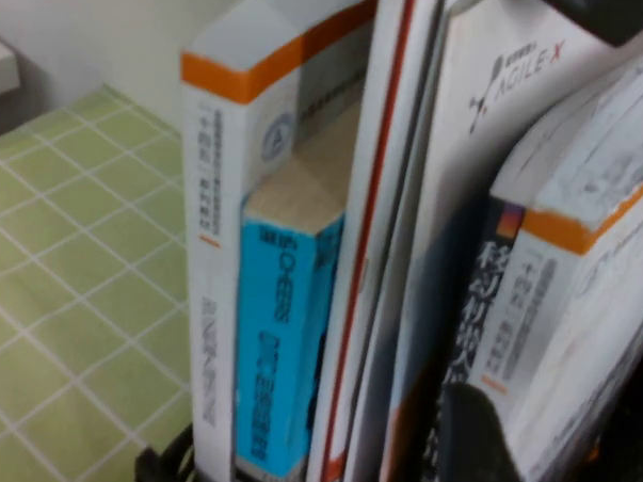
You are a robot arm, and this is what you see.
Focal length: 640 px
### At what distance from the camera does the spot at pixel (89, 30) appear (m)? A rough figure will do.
0.61

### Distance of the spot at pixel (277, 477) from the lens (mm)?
241

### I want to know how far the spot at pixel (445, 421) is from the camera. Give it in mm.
97

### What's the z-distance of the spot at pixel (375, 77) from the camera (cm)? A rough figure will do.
15

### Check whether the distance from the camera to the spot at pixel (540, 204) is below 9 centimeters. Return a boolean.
False

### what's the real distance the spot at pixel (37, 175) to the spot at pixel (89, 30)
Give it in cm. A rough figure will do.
18

